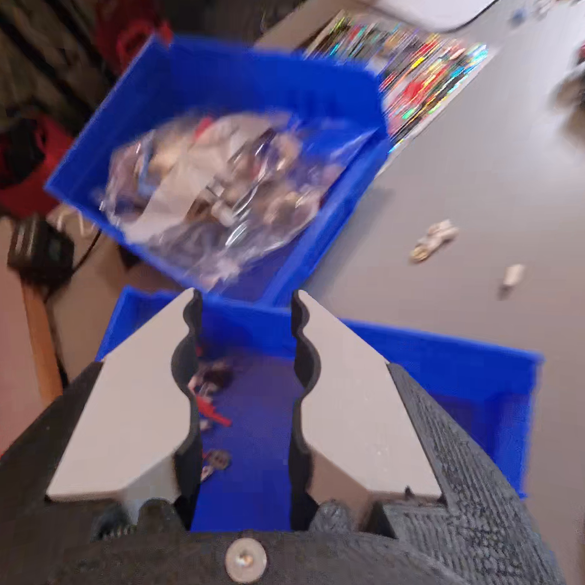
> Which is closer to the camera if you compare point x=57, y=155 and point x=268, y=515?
Closer: point x=268, y=515
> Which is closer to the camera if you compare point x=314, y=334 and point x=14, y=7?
Going with point x=314, y=334.
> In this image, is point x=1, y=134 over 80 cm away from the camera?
Yep
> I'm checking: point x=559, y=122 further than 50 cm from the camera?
Nope
